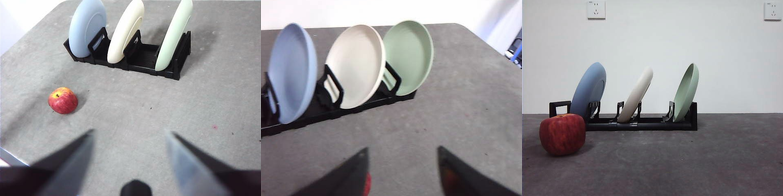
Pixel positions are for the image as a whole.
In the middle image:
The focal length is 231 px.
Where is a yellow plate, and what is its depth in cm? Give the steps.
Position in the image: (356, 63)
Edge pixels: (352, 107), (357, 25)
Size in pixels = sqrt((357 - 352)^2 + (107 - 25)^2) = 82 px
True size ≈ 20.3 cm
Depth = focal length * true size / size in pixels = 231 * 20.3 / 82 = 57.2 cm
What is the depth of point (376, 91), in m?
0.640
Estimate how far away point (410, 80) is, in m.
0.625
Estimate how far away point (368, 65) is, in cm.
54.8
